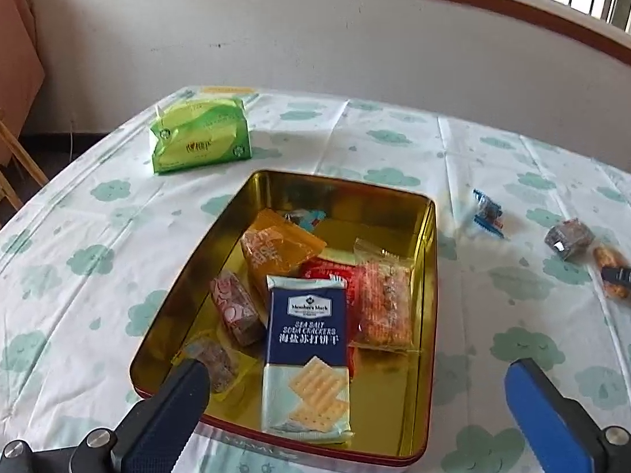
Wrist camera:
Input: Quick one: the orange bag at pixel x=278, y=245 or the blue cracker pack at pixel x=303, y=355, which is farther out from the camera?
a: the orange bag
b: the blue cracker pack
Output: a
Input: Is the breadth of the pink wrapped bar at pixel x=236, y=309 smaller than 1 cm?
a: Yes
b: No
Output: b
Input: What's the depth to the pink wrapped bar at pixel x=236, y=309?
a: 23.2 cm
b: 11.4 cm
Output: a
